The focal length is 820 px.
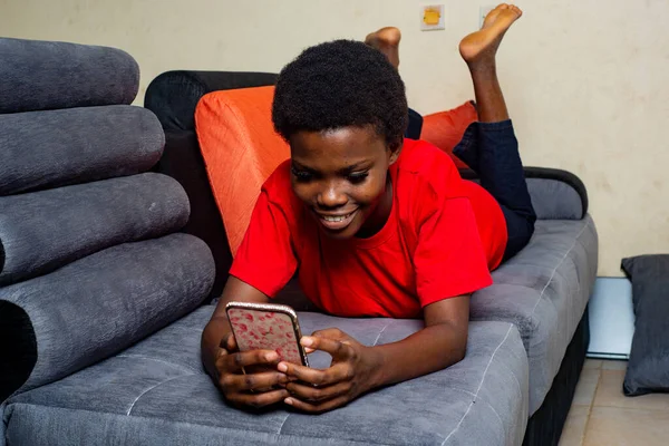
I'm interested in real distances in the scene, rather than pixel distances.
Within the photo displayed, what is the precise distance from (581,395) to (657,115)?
953 mm

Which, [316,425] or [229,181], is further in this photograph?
[229,181]

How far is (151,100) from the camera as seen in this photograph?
200 centimetres

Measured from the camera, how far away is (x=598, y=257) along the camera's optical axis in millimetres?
2711

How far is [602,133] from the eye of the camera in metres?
2.69

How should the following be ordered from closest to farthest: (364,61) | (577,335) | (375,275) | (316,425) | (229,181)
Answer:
(316,425) < (364,61) < (375,275) < (229,181) < (577,335)

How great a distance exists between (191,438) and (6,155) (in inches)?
21.6

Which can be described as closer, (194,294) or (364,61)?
(364,61)

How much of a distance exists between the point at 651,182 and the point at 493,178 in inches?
31.6

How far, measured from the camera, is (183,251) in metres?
1.66

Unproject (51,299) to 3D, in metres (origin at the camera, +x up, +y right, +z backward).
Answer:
(-0.12, -0.44, -1.28)

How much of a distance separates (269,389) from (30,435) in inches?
14.9

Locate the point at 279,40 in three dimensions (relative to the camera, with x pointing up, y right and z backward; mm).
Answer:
(664, -201, -2975)

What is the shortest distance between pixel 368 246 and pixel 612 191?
4.90 feet

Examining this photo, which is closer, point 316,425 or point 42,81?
point 316,425

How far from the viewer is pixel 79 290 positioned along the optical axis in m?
1.34

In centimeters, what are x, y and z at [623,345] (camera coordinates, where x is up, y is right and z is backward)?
(-38, 91, -257)

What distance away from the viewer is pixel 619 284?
8.80 ft

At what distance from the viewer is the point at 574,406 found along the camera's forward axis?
223cm

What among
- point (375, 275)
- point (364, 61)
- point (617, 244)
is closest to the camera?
point (364, 61)

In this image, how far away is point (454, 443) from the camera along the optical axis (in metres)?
1.03

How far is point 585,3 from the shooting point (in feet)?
8.60

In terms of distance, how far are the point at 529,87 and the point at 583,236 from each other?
62 cm
